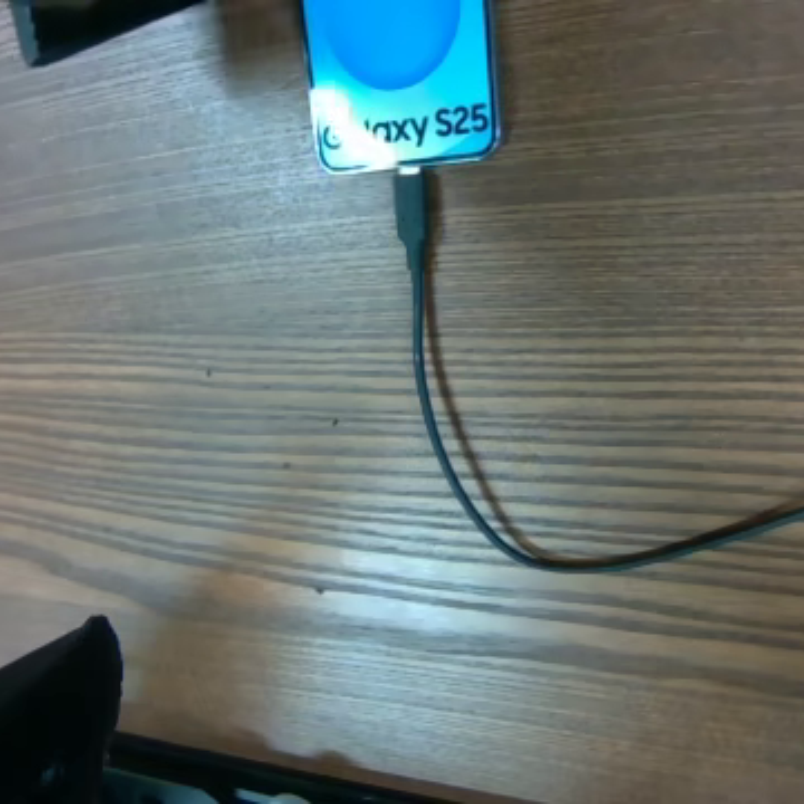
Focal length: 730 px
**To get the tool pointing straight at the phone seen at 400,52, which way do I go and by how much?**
left 25 mm, up 77 mm

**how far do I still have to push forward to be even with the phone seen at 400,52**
approx. 199 mm

